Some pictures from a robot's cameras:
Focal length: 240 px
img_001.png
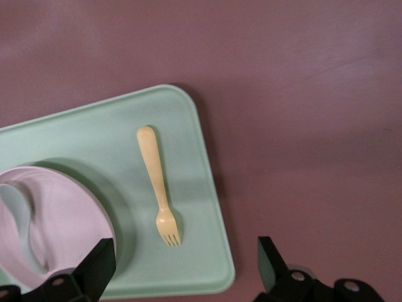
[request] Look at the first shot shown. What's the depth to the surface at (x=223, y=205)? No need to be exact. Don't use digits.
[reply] Eleven inches
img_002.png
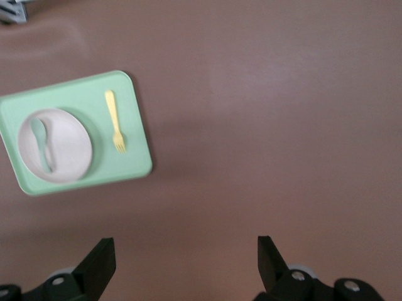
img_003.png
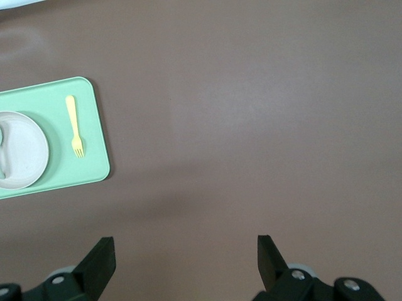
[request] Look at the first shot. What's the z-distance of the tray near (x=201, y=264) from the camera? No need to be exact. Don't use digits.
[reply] Twelve inches
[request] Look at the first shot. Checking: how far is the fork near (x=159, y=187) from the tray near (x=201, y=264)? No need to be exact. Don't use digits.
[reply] Five inches
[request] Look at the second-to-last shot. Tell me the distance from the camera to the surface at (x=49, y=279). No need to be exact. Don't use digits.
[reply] Four inches
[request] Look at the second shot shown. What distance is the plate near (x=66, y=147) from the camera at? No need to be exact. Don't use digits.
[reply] Twenty-five inches
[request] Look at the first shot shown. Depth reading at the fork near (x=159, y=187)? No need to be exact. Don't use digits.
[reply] Eleven inches
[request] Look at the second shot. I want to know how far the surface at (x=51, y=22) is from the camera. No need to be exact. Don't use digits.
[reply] Twenty-two inches
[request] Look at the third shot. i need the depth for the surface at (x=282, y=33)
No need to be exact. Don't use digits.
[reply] Twenty-three inches
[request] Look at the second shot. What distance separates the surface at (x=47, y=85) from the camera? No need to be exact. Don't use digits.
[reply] Twenty-four inches
